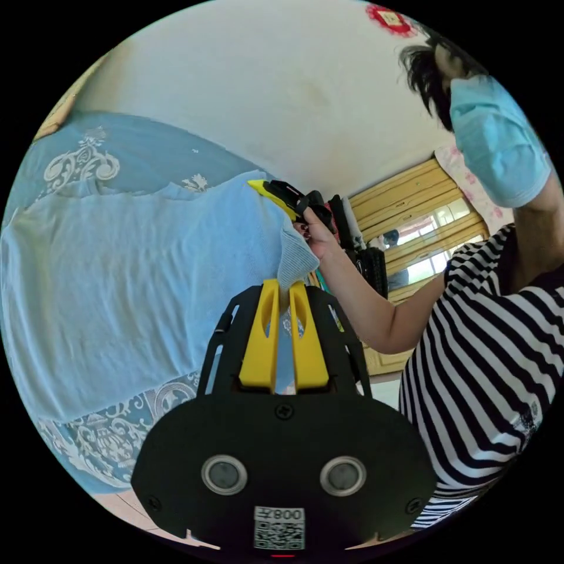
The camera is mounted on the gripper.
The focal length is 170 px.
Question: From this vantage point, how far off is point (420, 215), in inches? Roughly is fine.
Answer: 43

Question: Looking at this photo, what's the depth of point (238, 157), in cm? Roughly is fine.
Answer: 50

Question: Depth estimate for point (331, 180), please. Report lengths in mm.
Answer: 1112

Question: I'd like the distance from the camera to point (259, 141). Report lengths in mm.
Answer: 623

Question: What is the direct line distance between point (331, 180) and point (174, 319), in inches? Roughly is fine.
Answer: 54

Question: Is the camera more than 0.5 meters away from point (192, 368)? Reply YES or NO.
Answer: NO.

